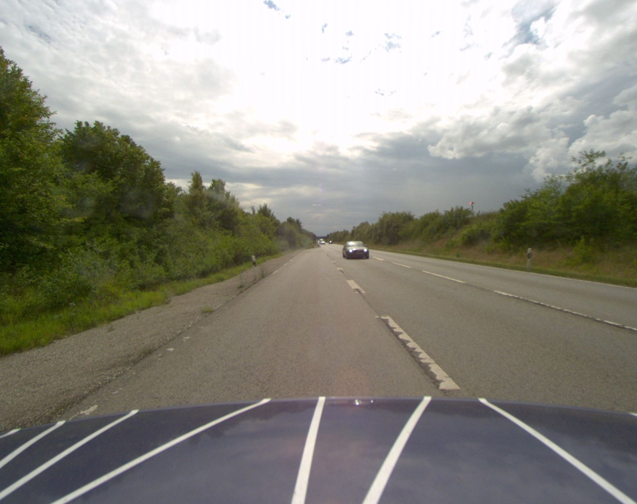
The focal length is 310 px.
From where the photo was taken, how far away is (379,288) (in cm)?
1078

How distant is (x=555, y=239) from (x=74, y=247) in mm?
23877

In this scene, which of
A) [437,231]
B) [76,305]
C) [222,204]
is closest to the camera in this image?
[76,305]

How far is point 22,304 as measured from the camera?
23.6 ft

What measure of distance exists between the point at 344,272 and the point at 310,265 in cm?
517

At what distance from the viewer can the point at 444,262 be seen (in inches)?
795

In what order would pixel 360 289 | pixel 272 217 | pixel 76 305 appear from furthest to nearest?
pixel 272 217 > pixel 360 289 > pixel 76 305

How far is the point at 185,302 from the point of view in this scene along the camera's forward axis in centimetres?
1065

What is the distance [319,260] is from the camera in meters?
25.9

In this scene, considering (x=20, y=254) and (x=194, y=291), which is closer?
(x=20, y=254)

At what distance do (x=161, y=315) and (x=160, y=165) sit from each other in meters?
9.63

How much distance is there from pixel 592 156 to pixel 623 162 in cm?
205

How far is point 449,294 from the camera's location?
30.0 feet

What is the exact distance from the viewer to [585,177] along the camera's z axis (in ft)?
66.3

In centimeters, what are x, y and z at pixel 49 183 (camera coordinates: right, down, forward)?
(-735, -189, 857)

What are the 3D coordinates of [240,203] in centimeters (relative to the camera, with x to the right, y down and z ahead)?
(-961, -598, 3824)

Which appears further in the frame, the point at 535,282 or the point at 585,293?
the point at 535,282

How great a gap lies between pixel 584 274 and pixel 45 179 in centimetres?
1989

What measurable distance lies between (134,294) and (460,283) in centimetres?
1130

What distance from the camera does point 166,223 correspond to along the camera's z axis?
1457 centimetres

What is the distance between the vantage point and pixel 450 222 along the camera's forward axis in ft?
122

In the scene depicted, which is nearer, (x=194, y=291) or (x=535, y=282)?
(x=535, y=282)

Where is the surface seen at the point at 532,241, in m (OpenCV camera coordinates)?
(13.90, -0.69, 20.01)
